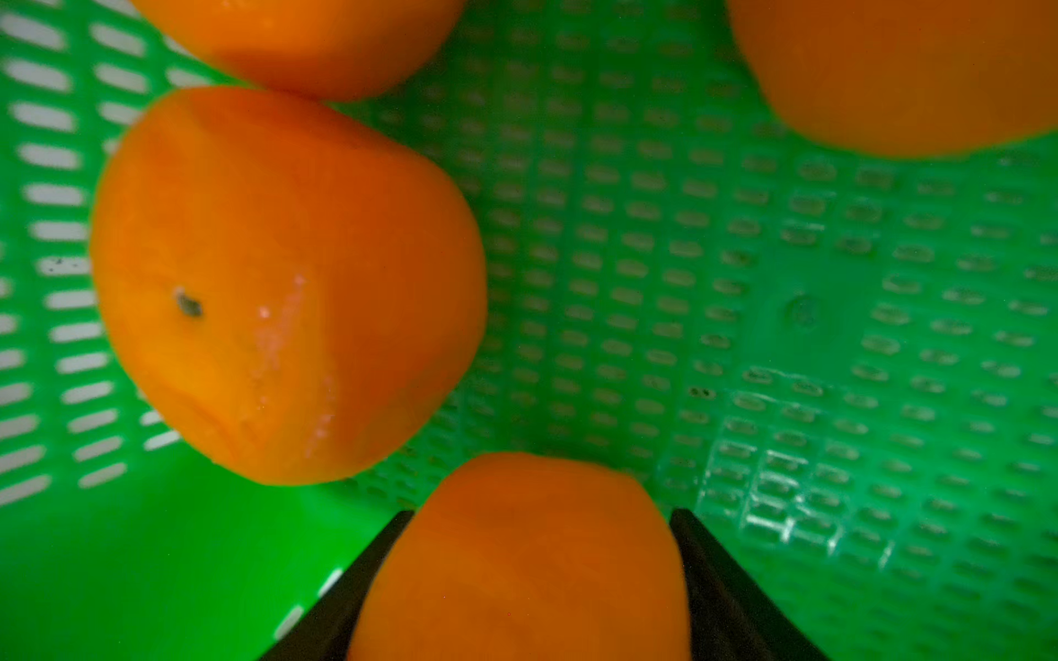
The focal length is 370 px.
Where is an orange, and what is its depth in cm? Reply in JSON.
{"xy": [288, 260], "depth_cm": 5.8}
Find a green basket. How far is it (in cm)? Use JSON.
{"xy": [773, 322], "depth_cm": 9.4}
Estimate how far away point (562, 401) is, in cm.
11.0
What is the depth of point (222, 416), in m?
0.066
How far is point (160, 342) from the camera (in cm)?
6.3
